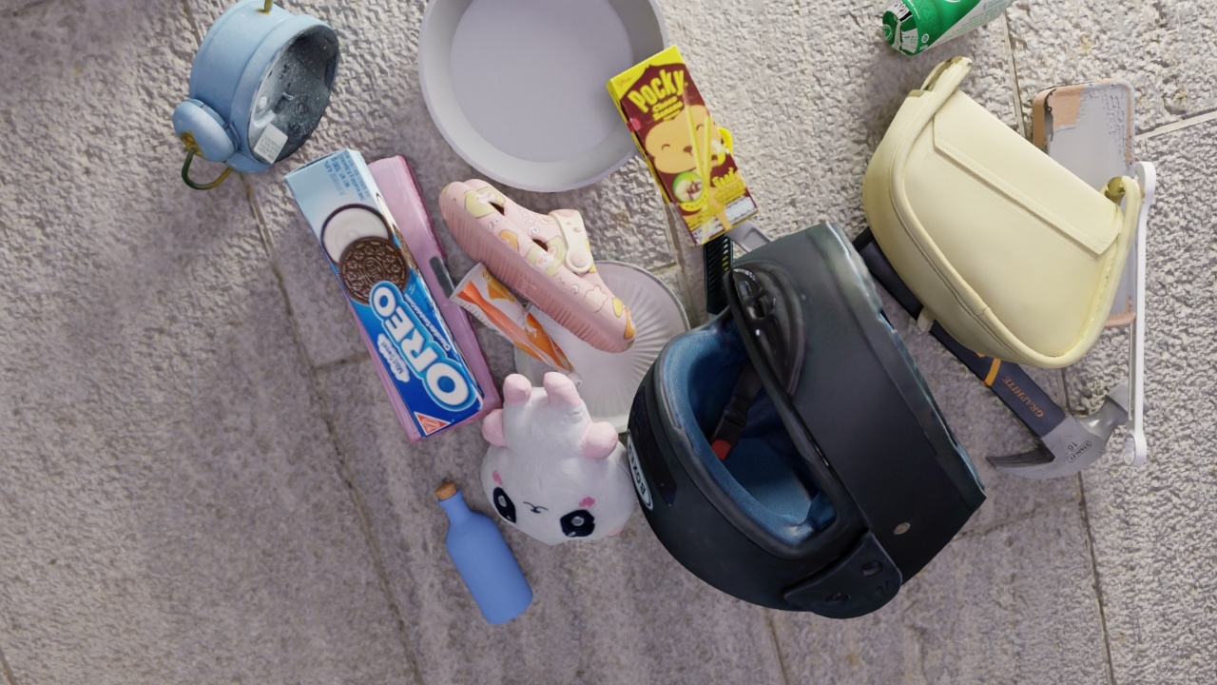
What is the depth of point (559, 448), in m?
0.666
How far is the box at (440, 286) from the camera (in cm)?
73.5
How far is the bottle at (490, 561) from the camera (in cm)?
77.2
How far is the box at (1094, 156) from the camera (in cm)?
76.9
